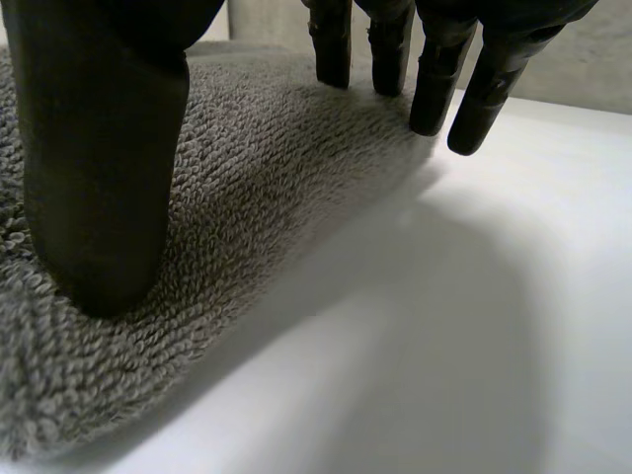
When you look at this picture and think about how far things are from the camera, which would you say is nearer, pixel (x=589, y=17) or pixel (x=362, y=46)?
(A) pixel (x=362, y=46)
(B) pixel (x=589, y=17)
-> B
Would you say pixel (x=559, y=93) is behind pixel (x=414, y=39), depth-wise, from the camera's view?
(A) Yes
(B) No
-> B
I need to know which of pixel (x=620, y=126) and pixel (x=524, y=108) is farther from the camera.
(A) pixel (x=524, y=108)
(B) pixel (x=620, y=126)
-> A
From the camera, how far is pixel (x=584, y=74)?
(A) 49.4 cm
(B) 81.5 cm
(C) 30.0 cm
(D) 134.3 cm
-> A
Tell me how far it is between pixel (x=524, y=108) and pixel (x=589, y=17).
(A) 5.2 cm
(B) 13.3 cm
(C) 8.3 cm
(D) 3.3 cm
-> B
Could you work out the distance between pixel (x=620, y=126) and pixel (x=559, y=93)?
(A) 25.5 cm
(B) 13.3 cm
-> B
Measure how far pixel (x=584, y=74) and pixel (x=414, y=39) are from each other.
(A) 15.6 cm
(B) 24.7 cm
-> B
